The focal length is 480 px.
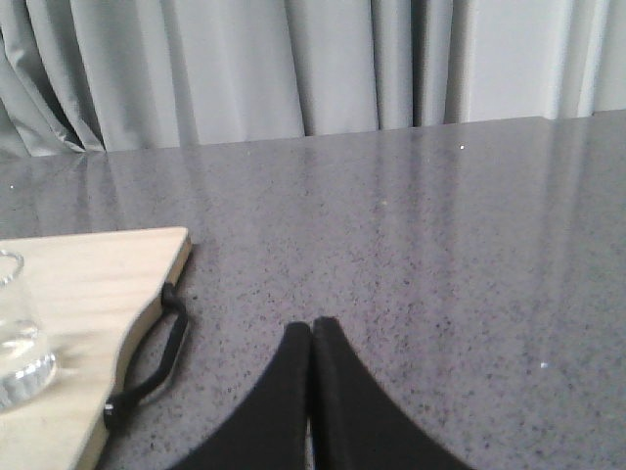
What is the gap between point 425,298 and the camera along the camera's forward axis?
1.034 feet

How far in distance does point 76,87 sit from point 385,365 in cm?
61.4

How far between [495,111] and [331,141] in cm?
25.5

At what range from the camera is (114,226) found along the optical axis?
0.460 meters

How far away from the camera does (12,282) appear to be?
0.220 metres

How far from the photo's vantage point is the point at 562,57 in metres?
0.673

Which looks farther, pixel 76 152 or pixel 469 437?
pixel 76 152

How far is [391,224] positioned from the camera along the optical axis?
422 mm

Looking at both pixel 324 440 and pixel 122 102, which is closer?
pixel 324 440

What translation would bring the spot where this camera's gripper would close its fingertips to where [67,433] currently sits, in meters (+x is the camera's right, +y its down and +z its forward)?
(-0.110, 0.059, 0.093)

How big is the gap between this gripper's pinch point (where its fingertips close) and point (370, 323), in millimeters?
184

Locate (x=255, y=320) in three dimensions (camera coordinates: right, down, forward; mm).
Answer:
(-39, 61, 306)

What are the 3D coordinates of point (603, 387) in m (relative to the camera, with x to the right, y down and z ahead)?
(0.141, 0.080, 0.238)

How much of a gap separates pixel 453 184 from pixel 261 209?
199 mm

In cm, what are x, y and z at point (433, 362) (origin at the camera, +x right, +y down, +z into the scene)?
(6.3, 7.5, 26.1)

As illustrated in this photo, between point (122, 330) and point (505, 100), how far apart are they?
0.636m

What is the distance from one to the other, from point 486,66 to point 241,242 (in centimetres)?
48.4

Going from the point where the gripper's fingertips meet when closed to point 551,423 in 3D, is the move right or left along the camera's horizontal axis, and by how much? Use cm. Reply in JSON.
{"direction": "right", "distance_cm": 10.6}

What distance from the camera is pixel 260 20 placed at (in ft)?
2.124

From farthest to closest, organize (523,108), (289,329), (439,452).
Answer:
(523,108)
(289,329)
(439,452)

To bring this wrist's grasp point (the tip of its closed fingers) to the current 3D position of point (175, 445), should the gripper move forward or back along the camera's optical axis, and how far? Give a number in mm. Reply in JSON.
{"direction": "forward", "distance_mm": 108}

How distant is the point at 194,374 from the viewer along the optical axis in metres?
0.266

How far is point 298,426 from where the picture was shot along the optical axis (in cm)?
7.2

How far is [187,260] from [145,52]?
1.391ft

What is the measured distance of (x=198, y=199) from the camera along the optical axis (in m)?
0.510

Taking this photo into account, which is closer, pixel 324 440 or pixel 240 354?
pixel 324 440

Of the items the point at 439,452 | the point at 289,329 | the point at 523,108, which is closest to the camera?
the point at 439,452
